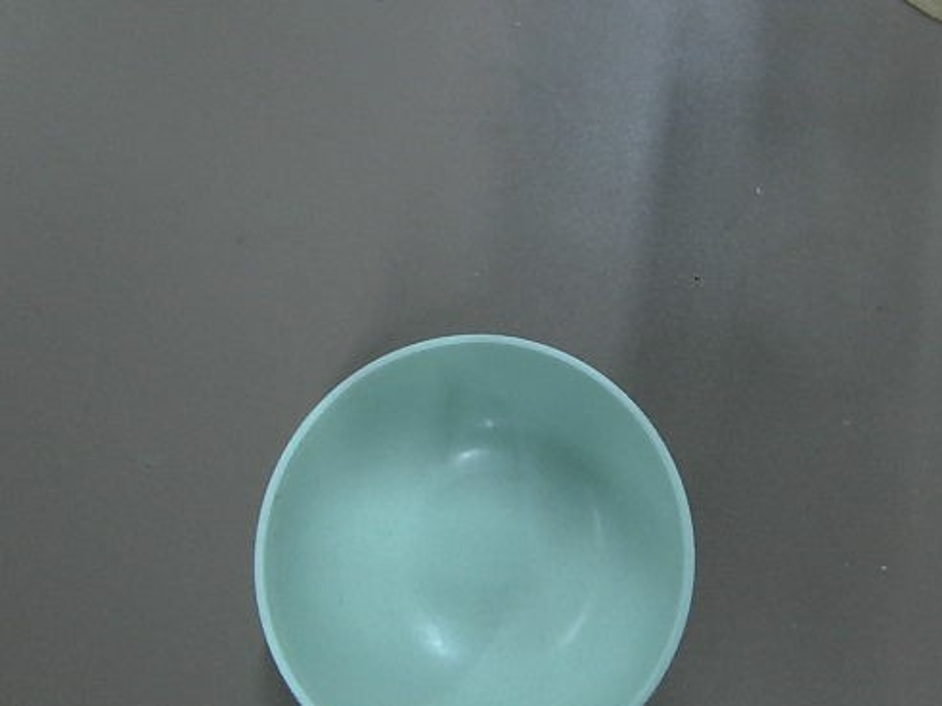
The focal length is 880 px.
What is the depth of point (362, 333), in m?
0.348
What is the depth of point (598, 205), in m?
0.355
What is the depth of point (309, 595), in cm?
29.2
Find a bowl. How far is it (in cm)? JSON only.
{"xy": [475, 548], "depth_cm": 32.2}
